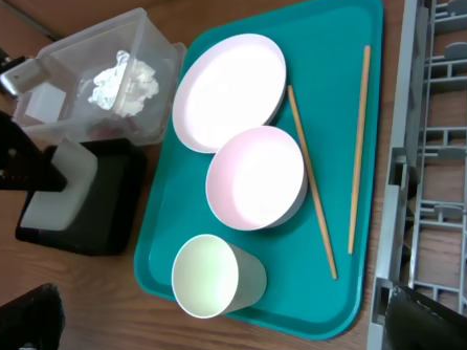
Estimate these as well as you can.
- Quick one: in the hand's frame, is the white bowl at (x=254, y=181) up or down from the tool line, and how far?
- Down 101 mm
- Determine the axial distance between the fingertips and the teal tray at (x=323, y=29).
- 414 mm
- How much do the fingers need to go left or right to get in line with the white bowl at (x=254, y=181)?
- Right 37 mm
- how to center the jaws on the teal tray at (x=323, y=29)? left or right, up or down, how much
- Right 129 mm / up 65 mm
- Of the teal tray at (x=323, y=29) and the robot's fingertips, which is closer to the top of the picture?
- The teal tray at (x=323, y=29)
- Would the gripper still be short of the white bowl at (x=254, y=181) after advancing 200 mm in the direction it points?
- Yes
